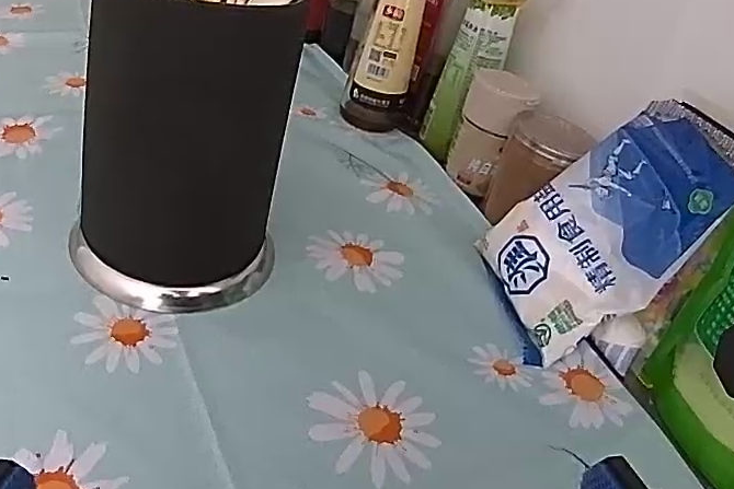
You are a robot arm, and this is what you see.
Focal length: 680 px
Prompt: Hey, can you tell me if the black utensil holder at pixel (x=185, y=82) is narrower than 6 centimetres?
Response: Nope

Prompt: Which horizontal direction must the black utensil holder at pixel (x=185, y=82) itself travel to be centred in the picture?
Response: Right

